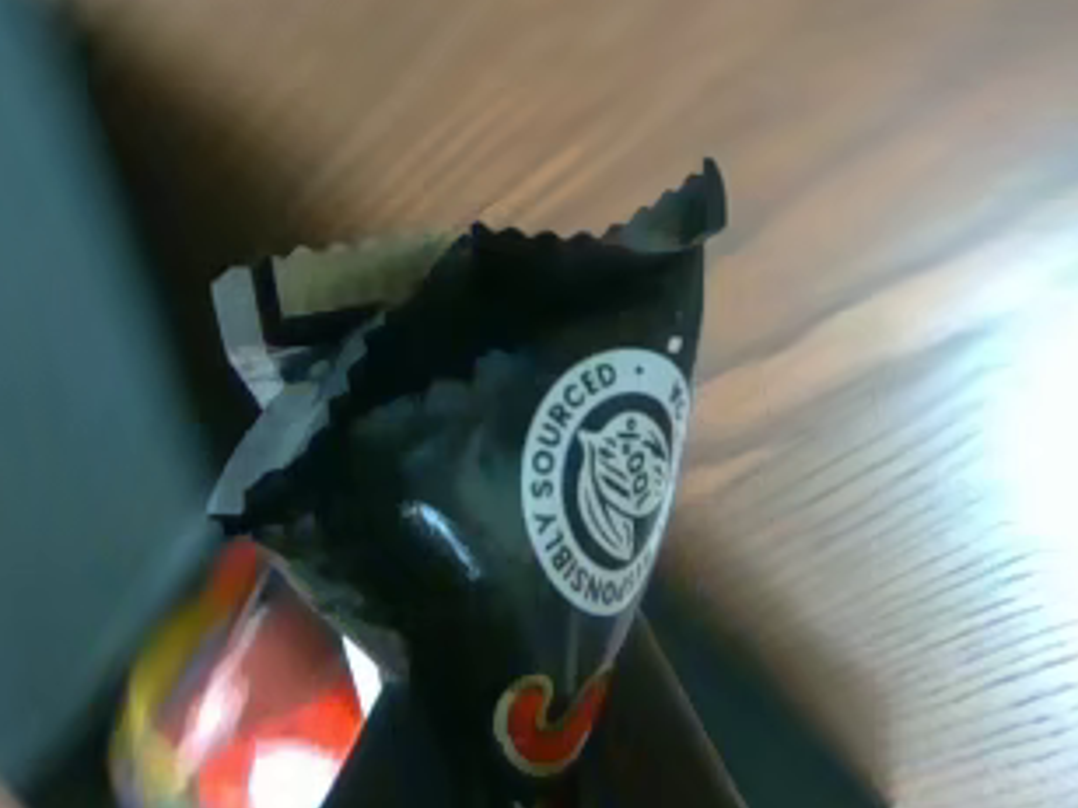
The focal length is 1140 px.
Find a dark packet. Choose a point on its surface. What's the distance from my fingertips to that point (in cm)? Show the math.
Where the fingertips would meet: at (522, 680), depth ~ 9.5 cm
Dark packet: at (453, 466), depth ~ 7.3 cm
Forward = object depth - fingertip depth = 7.3 - 9.5 = -2.2 cm
Right of the fingertips ~ -0.4 cm
Down from the fingertips ~ -2.2 cm
Distance = sqrt(forward**2 + right**2 + down**2) = sqrt((-2.2)**2 + (-0.4)**2 + (-2.2)**2) = 3.1 cm
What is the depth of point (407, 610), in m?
0.07
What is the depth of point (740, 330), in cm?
26.0
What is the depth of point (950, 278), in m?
0.23
